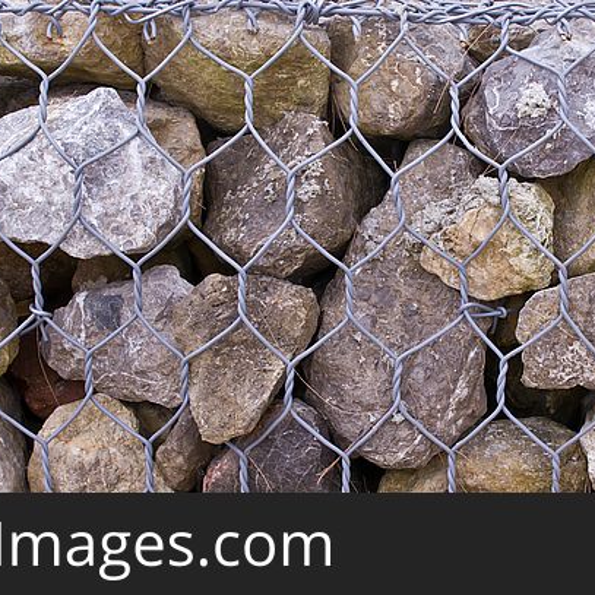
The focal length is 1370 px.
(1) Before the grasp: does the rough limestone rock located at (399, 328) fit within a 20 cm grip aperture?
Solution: Yes.
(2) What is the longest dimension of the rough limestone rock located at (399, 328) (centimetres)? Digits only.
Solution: 17.7
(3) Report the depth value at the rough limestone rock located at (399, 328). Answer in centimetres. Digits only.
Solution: 73.4
